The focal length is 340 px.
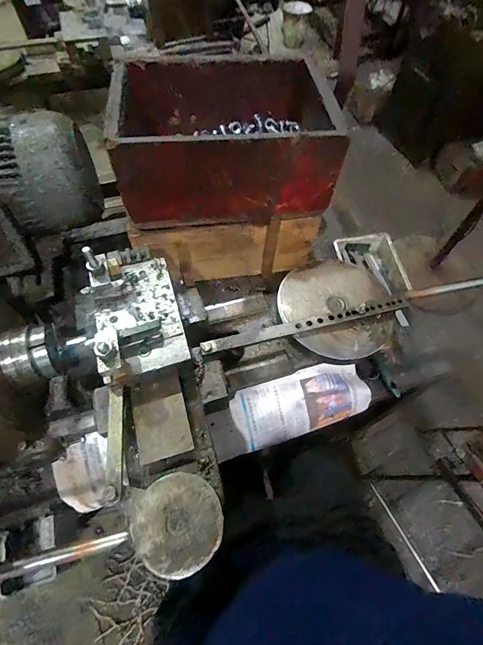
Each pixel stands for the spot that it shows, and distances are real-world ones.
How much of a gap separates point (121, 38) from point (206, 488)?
4.381 ft

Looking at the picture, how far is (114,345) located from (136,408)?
0.098 m

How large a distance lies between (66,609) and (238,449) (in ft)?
3.078

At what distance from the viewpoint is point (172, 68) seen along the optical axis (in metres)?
0.591

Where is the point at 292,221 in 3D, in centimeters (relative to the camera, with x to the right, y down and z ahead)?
(9.4, -18.6, 61.9)

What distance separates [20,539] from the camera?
1.810ft

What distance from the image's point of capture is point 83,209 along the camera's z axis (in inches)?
23.13

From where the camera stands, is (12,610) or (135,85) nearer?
(135,85)

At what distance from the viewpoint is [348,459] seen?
1299 mm

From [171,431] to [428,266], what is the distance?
174.0 cm

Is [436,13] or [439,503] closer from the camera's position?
[439,503]

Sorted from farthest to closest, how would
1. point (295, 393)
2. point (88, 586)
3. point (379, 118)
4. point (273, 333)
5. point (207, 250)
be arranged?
point (379, 118) > point (88, 586) > point (207, 250) > point (295, 393) > point (273, 333)

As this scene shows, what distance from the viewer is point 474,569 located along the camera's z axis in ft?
3.577

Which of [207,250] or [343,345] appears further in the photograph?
[207,250]

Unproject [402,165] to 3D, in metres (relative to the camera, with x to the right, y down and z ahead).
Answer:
(1.054, -1.032, 2.212)

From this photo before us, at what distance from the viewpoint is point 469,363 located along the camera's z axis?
159.8 centimetres

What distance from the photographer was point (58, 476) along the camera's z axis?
53.8 cm

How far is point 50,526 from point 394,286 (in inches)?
31.30

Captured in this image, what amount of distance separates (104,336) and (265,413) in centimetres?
30.0

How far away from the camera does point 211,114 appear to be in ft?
2.146

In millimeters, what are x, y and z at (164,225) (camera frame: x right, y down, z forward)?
(-134, -169, 586)

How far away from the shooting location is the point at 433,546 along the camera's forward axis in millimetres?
1148

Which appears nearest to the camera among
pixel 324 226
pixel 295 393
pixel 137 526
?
pixel 137 526
